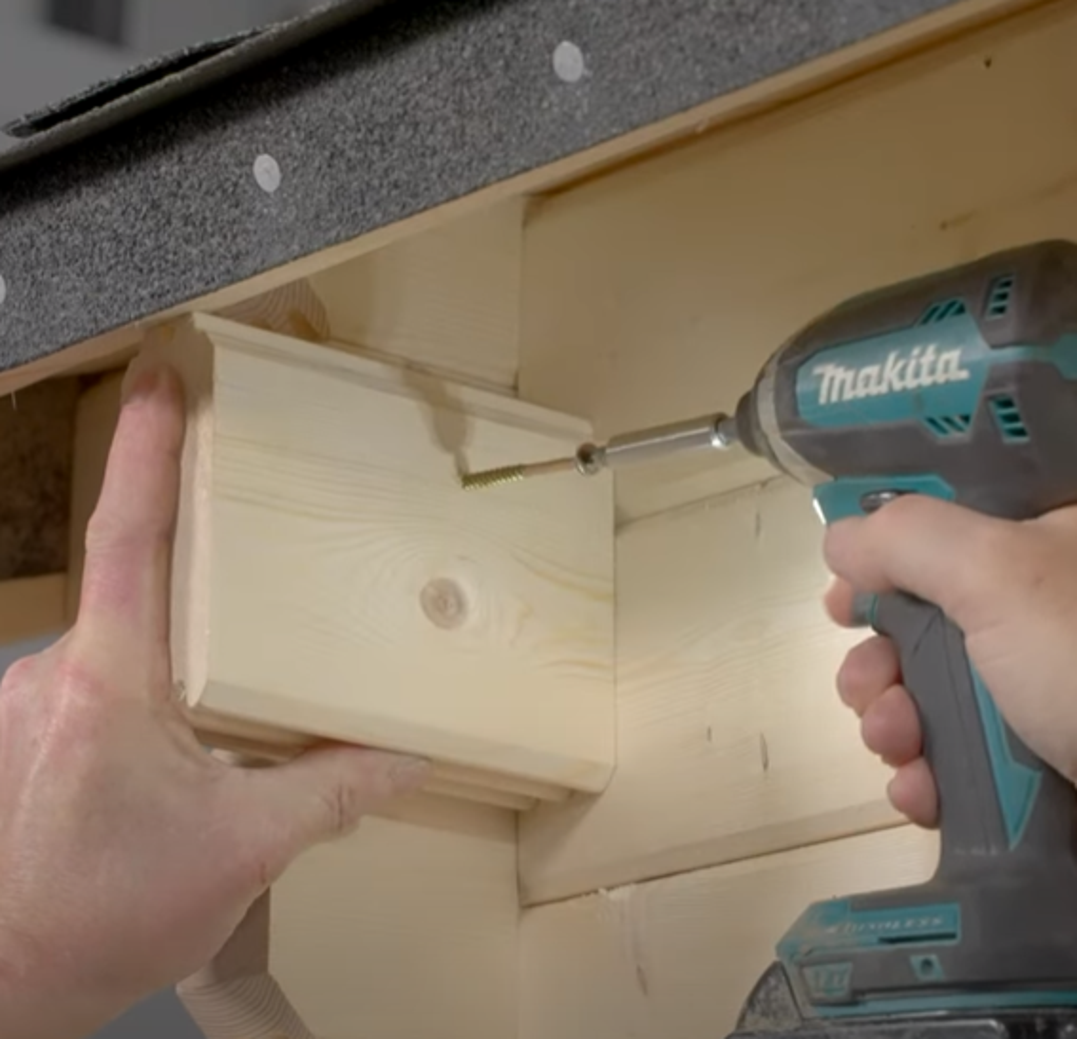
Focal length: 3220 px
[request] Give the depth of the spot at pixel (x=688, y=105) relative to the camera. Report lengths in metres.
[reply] 0.721 m
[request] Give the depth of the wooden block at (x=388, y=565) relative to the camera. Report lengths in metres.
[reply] 0.897 m
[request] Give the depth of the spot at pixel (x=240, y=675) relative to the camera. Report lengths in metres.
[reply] 0.851 m
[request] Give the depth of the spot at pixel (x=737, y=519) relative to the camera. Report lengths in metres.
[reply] 0.921 m
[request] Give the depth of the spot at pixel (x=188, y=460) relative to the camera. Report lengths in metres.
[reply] 0.862 m
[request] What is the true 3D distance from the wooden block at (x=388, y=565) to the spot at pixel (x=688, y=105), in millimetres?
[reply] 218 mm
